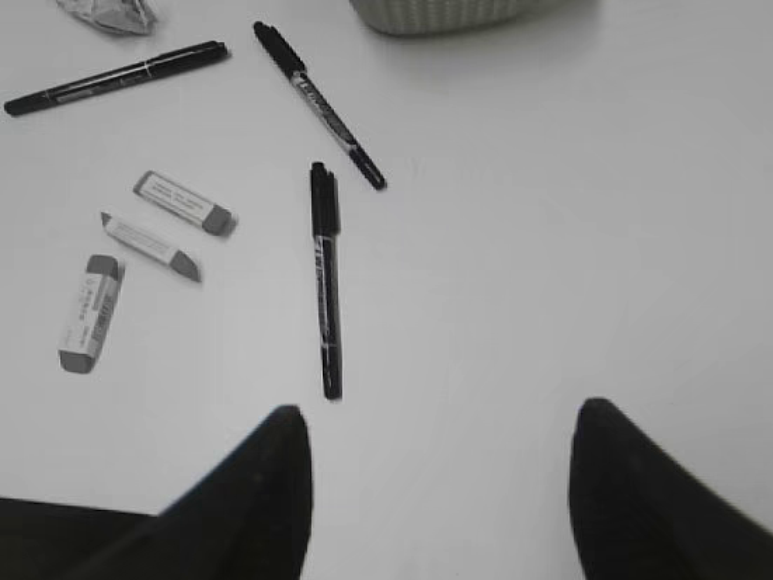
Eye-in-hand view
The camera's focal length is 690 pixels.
Q: Hit the eraser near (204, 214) sideways toward the nearest side edge of the frame. Which way is that, left or right?
A: left
Q: Should a stitched panorama frame go on the right or left edge to reveal more space on the side of the gripper opposite the eraser?
A: right
Q: To set a cup down right next to the paper near (119, 24), which side of the image should it go on, left or right?
A: left
Q: Turn this picture through a full turn: is the paper near (119, 24) then on the right or left of it?
A: left
